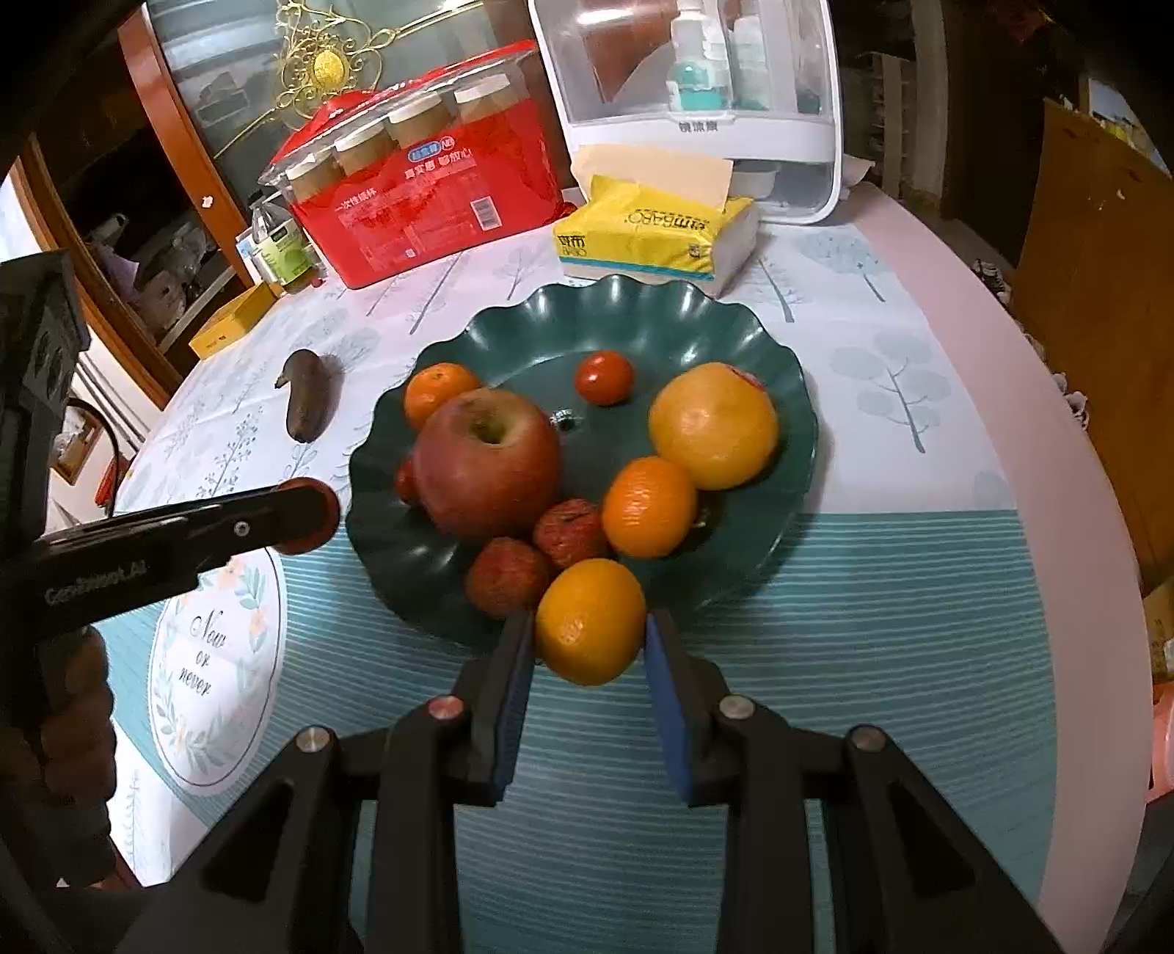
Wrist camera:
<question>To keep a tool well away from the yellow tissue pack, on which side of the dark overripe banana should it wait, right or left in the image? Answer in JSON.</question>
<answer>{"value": "left"}</answer>
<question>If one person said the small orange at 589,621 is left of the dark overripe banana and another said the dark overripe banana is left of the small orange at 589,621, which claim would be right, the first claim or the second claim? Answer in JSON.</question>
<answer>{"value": "the second claim"}</answer>
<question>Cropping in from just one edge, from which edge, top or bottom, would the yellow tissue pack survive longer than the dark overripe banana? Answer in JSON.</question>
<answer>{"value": "bottom"}</answer>
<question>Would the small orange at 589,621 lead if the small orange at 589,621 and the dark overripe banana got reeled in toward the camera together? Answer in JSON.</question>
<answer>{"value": "yes"}</answer>
